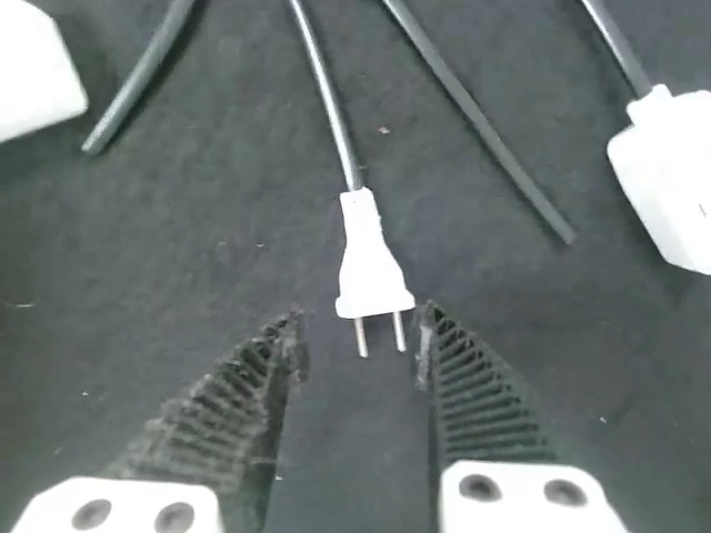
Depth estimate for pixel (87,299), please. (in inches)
Approximately 6.4 in
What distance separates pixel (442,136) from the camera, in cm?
Approximately 15.9 cm
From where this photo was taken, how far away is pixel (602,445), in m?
Approximately 0.183 m
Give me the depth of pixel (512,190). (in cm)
Approximately 16.4 cm
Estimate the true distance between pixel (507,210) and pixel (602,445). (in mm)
Approximately 94 mm
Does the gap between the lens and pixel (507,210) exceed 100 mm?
Yep
